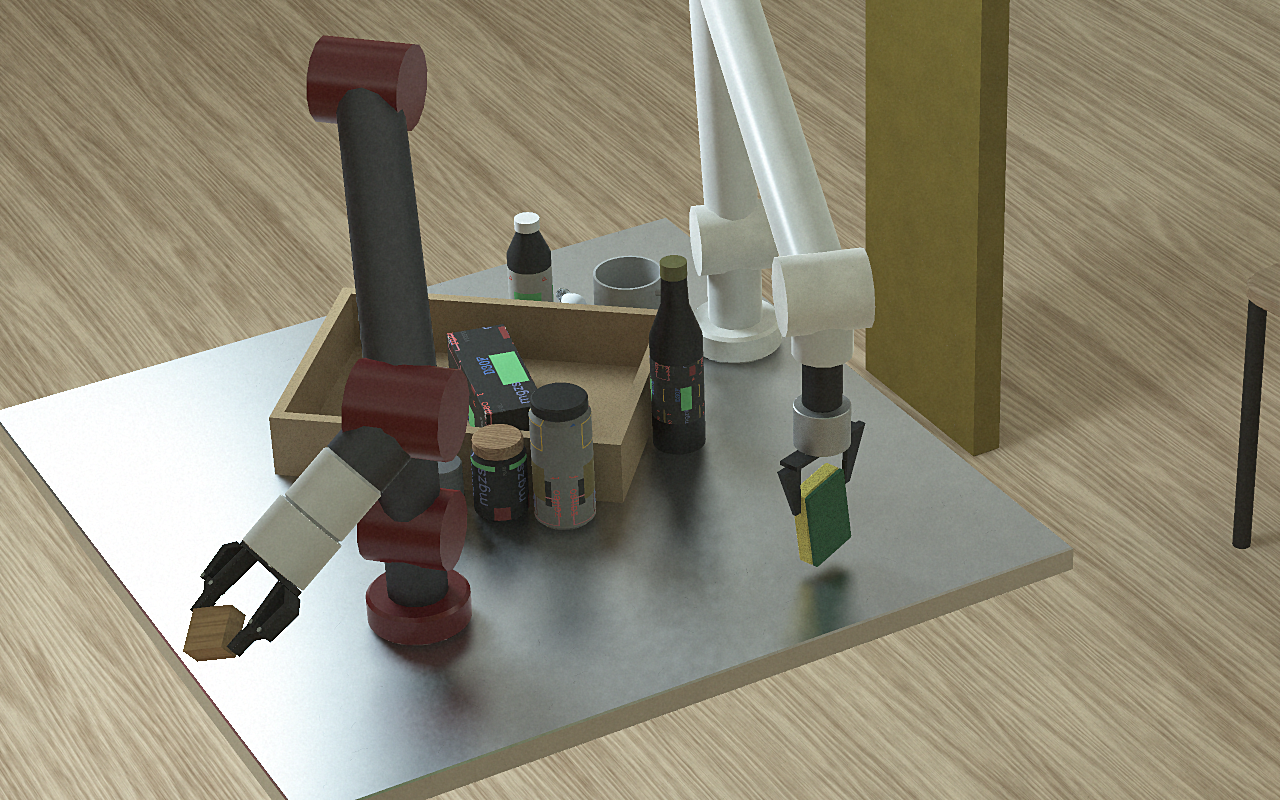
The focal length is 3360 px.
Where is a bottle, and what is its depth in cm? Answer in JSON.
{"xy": [676, 365], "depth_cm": 371.9}
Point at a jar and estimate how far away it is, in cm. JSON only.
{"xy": [499, 473], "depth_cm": 363.2}
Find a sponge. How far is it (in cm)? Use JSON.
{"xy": [822, 515], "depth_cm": 352.5}
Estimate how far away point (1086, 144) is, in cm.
633.1
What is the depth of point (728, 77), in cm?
364.5
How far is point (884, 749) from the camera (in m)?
4.74
